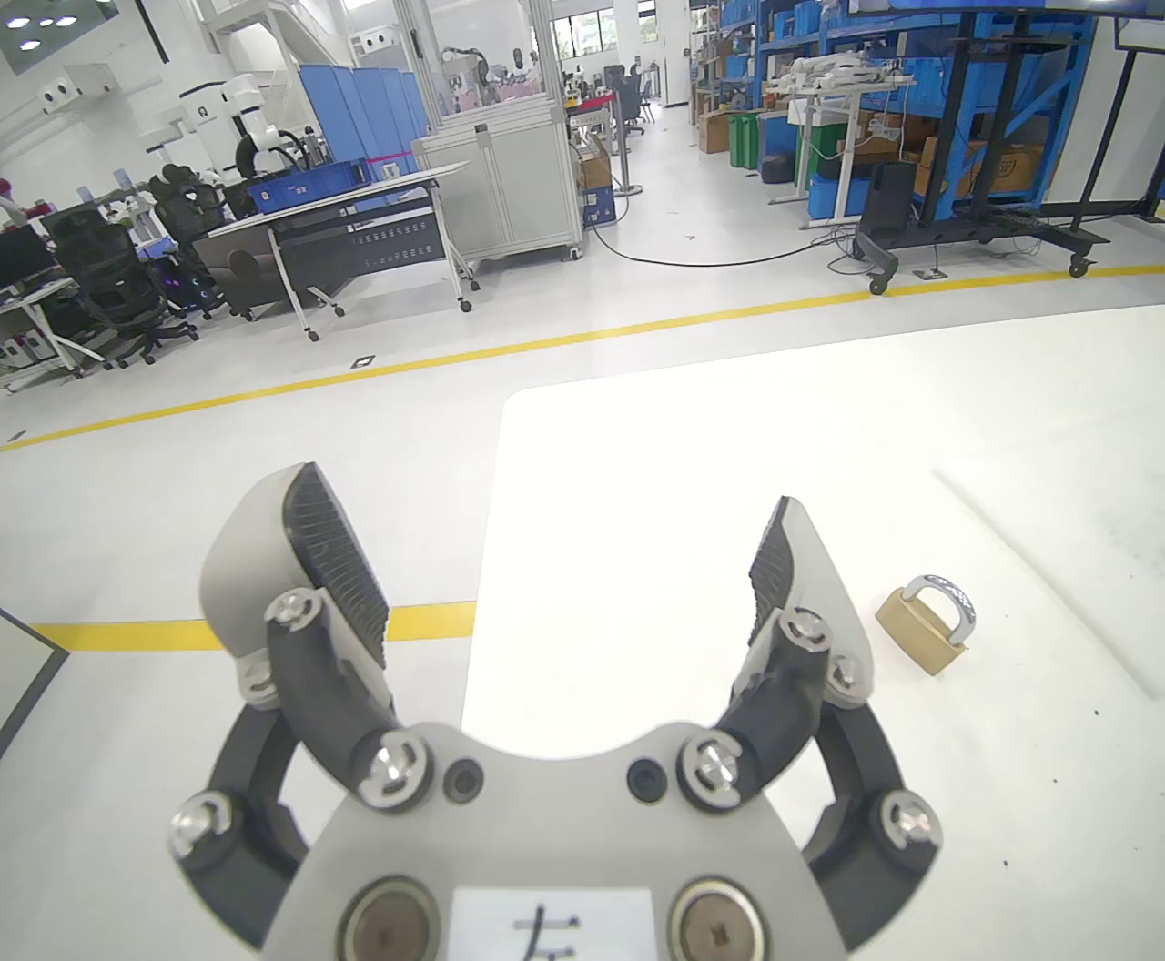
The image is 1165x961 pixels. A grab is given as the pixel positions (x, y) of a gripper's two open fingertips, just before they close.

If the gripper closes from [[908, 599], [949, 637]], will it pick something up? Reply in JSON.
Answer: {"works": false, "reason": "too_narrow"}

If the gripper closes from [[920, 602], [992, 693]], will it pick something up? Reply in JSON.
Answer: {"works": false, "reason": "finger_hits_object"}

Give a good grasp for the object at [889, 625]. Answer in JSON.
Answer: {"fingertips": [[889, 579], [972, 661]]}

